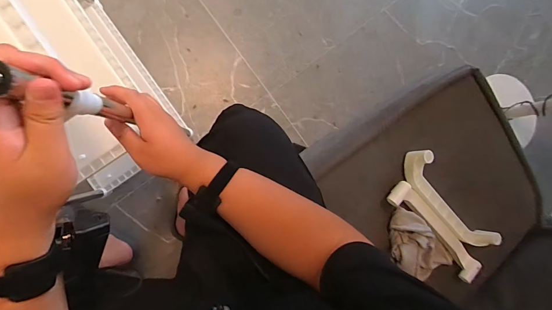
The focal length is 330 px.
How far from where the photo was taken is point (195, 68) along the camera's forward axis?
95.8 cm

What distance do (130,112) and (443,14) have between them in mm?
1070

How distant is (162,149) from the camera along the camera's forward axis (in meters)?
0.428

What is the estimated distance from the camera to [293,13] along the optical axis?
1019mm

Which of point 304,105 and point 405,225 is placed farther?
point 304,105

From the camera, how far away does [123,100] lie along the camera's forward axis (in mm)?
416

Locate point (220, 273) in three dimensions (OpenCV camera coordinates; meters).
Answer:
(-0.081, 0.172, 0.471)

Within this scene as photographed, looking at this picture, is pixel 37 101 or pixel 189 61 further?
pixel 189 61

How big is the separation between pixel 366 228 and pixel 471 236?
258 mm

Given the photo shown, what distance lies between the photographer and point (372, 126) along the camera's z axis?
2.324ft

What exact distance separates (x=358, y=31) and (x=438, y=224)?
0.649 metres

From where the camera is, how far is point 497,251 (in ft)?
2.495

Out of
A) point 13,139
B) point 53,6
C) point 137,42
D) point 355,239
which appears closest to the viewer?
point 13,139

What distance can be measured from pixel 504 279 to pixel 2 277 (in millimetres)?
897

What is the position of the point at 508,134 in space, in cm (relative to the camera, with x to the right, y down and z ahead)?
(50.6, -4.4, 71.9)

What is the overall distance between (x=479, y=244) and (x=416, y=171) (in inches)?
10.10

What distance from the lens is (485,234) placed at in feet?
2.474

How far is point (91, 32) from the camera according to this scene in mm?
576

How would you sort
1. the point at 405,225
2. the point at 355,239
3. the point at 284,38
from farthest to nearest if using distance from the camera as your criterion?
the point at 284,38, the point at 405,225, the point at 355,239

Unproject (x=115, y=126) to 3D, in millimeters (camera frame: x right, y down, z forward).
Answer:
(-206, -36, 416)

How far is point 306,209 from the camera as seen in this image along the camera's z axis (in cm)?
44.1

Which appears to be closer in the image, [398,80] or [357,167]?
[357,167]

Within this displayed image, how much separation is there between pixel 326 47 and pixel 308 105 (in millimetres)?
190
